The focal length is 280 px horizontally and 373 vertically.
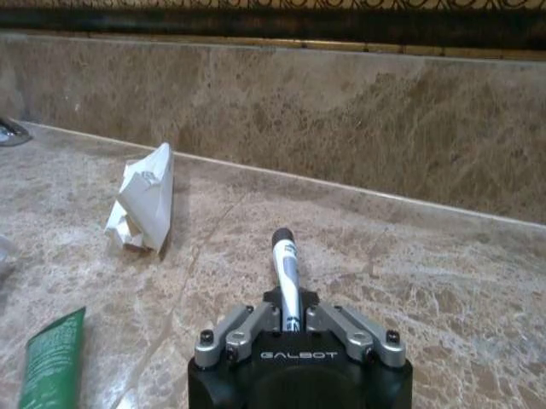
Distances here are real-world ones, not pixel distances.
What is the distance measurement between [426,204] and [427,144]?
2.18 inches

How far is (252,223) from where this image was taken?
0.305 m

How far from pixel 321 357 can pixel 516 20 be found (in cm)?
29.2

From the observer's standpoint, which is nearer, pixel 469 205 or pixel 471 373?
pixel 471 373

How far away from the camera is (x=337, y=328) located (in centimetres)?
14.1

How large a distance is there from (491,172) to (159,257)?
1.158 ft

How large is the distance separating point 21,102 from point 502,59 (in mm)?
767

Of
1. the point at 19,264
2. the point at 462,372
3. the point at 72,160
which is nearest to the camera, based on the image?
the point at 462,372

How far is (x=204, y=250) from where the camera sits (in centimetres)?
27.2

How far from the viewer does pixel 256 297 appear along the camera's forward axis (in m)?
0.229

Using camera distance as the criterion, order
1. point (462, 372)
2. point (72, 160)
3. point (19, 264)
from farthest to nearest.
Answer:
point (72, 160) → point (19, 264) → point (462, 372)

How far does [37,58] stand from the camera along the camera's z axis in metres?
0.486

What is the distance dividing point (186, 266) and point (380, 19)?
267mm

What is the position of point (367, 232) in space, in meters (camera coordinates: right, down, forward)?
(0.097, 0.018, 0.293)

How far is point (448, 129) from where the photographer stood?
30.0 centimetres

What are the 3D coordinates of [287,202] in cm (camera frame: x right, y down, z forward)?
(1.4, -0.6, 33.7)

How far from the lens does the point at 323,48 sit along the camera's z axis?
0.319 m

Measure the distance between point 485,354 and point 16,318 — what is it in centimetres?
34.7

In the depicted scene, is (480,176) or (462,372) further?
(480,176)

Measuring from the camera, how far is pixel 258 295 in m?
0.231

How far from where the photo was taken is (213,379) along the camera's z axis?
0.110m

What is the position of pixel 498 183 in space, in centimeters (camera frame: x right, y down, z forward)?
(24.3, -2.1, 30.0)

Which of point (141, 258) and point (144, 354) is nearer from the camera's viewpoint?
point (144, 354)
